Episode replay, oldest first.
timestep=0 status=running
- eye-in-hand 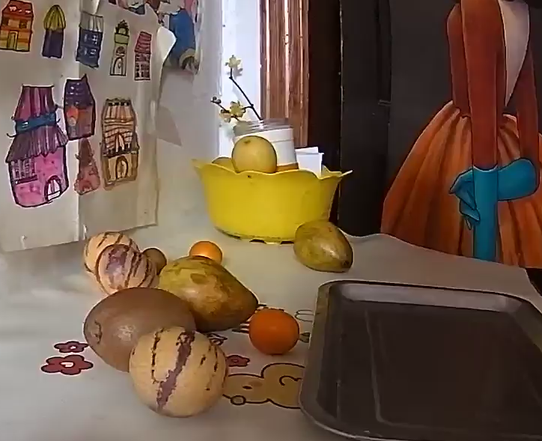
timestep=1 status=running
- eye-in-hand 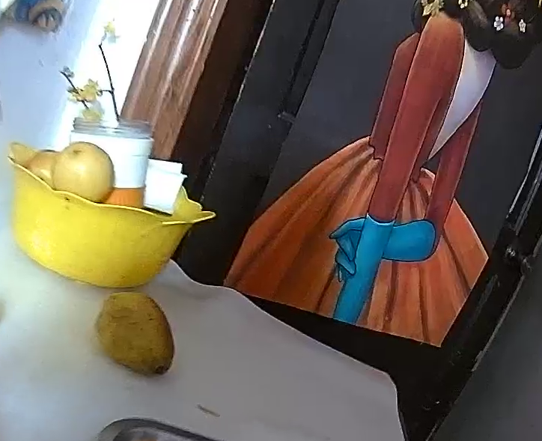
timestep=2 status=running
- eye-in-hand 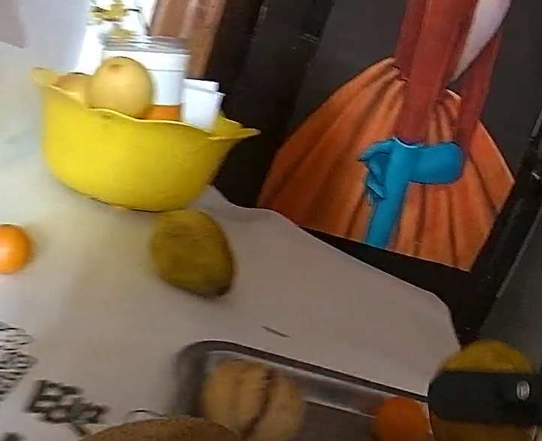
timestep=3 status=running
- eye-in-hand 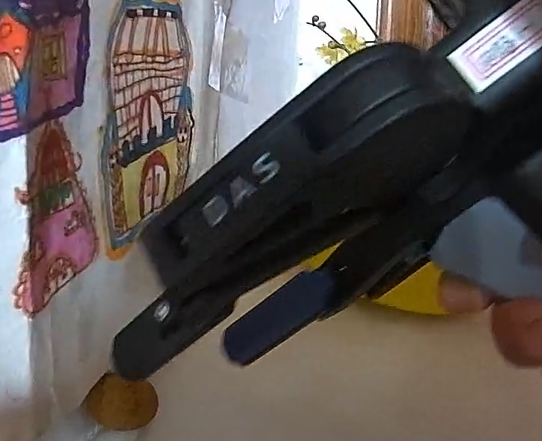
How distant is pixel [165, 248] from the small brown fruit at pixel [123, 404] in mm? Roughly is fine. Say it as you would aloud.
One hundred four millimetres
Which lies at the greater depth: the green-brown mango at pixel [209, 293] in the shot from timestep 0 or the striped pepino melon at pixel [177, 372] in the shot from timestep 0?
The green-brown mango
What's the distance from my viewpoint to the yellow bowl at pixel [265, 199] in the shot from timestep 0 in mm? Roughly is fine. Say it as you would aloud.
Six hundred eighty-seven millimetres
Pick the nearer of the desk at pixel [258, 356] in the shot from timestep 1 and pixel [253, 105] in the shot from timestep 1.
The desk at pixel [258, 356] in the shot from timestep 1
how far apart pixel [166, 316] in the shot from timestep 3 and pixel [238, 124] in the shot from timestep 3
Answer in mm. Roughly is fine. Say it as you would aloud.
Two hundred seventeen millimetres
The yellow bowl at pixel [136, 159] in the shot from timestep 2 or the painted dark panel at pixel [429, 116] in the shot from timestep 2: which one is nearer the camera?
The yellow bowl
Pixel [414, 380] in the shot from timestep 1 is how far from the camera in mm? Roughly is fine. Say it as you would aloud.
One thousand two hundred thirty-one millimetres
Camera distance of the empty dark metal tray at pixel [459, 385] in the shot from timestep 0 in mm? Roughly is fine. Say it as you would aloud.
Three hundred twenty-five millimetres
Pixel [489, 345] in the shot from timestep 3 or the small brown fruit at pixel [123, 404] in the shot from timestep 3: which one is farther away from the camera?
Pixel [489, 345] in the shot from timestep 3
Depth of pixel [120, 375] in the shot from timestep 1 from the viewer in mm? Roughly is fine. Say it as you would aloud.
Three hundred eighty-nine millimetres
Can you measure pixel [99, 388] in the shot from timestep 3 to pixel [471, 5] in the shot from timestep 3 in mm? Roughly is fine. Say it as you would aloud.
One hundred eighty-nine millimetres
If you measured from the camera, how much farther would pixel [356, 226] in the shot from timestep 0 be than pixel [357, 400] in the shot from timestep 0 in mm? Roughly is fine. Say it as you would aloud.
Eight hundred millimetres
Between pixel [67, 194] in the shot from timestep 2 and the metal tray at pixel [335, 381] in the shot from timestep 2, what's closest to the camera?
The metal tray at pixel [335, 381] in the shot from timestep 2
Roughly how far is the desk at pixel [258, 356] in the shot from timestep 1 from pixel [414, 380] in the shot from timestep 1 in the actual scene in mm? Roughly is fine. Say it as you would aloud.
Eight hundred nineteen millimetres
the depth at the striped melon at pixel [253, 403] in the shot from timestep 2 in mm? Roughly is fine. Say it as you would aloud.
Two hundred thirty-five millimetres
